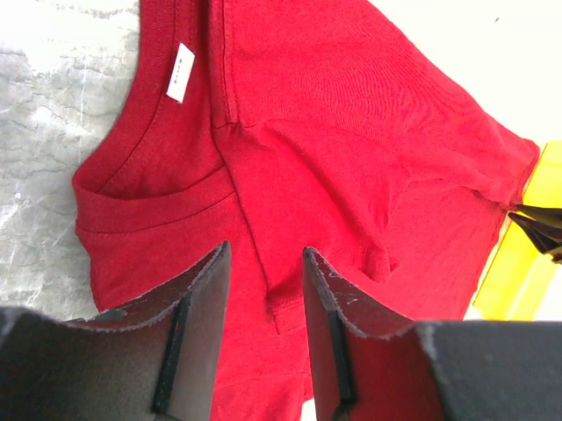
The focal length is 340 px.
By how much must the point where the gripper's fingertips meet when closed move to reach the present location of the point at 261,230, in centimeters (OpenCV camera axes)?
(-0.8, -0.5, 10.5)

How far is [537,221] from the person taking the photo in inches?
20.21

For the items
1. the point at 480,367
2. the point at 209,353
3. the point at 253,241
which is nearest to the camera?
the point at 480,367

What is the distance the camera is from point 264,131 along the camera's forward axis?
22.1 centimetres

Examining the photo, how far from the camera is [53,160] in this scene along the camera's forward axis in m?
0.17

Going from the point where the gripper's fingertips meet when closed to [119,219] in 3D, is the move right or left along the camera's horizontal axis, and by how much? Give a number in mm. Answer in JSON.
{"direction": "left", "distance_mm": 80}

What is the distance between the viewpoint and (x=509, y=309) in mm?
596

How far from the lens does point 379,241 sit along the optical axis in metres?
0.32

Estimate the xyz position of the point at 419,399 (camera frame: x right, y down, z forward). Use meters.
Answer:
(0.014, 0.019, 0.035)

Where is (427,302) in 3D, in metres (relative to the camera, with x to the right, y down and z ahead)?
(0.215, 0.130, 0.498)

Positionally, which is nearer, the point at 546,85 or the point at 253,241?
the point at 253,241

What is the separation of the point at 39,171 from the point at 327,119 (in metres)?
0.18

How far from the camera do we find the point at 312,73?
233mm

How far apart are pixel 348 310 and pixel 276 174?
0.17 m

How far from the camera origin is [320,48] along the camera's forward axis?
0.23 meters

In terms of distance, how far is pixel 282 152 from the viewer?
0.788 ft

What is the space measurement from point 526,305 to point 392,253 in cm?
52.1

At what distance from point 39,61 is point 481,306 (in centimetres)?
72.2

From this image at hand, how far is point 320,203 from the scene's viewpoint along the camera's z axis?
0.928ft

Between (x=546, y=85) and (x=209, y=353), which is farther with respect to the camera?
(x=546, y=85)

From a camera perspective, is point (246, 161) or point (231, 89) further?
point (246, 161)

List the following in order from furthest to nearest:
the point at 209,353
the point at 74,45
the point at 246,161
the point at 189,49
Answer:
the point at 246,161 > the point at 189,49 > the point at 74,45 > the point at 209,353

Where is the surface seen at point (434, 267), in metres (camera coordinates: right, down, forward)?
(0.215, 0.076, 0.475)

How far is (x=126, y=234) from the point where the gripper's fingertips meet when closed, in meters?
0.09

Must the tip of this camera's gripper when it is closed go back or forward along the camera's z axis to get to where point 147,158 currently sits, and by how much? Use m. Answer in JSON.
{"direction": "forward", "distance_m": 0.039}

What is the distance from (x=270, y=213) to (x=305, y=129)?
0.215 feet

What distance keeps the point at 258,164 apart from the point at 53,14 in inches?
5.16
